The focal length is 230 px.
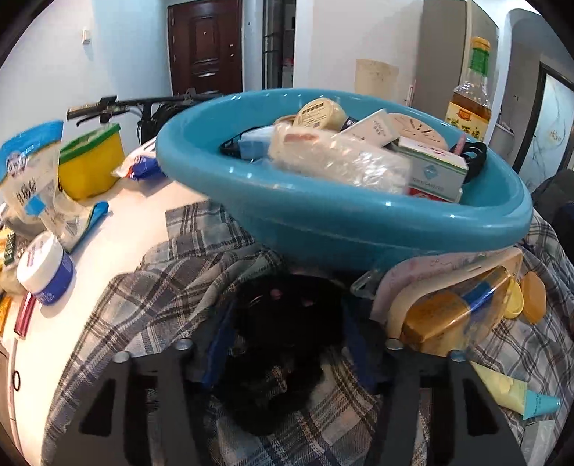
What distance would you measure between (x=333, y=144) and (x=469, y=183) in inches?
8.03

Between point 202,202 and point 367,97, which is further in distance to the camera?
point 367,97

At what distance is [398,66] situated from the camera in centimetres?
123.0

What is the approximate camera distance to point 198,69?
2777 mm

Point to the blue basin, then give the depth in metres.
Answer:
(326, 222), 0.068 metres

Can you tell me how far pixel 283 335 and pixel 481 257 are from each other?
12.8cm

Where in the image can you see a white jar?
(47, 270)

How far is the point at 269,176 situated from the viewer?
0.244 feet

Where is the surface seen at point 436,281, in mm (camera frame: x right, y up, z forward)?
(70, -22, 87)

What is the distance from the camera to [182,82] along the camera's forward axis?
282.7 cm

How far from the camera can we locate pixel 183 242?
0.617 ft

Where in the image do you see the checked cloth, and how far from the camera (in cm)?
(150, 299), 14.1 cm

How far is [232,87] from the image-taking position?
3204 millimetres

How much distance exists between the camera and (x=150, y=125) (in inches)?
19.46

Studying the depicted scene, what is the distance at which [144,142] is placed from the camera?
1.685 feet

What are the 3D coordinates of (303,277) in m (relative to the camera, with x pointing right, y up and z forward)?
(0.010, -0.026, 0.133)

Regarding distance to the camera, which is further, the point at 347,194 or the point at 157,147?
the point at 157,147

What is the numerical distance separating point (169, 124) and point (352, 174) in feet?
0.503

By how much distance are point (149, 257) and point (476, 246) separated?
0.225 m
